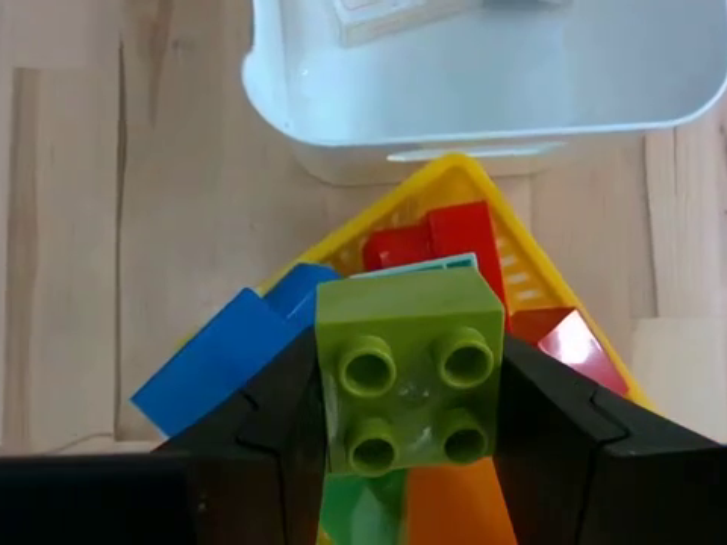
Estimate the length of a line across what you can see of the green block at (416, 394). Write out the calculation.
Real size ≈ 3.5 cm
Edge pixels: (404, 274), (423, 464)
Apparent size = √((423 - 404)² + (464 - 274)²) = 191 px
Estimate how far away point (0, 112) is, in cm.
20.2
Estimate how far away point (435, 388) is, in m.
0.086
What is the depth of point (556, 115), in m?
0.212
